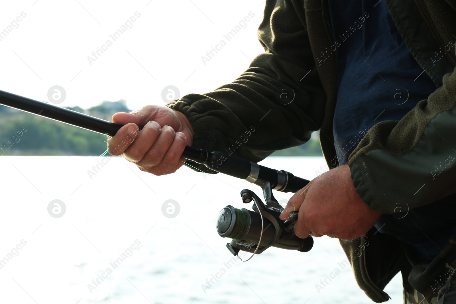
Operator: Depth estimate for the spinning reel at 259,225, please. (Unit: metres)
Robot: 0.872
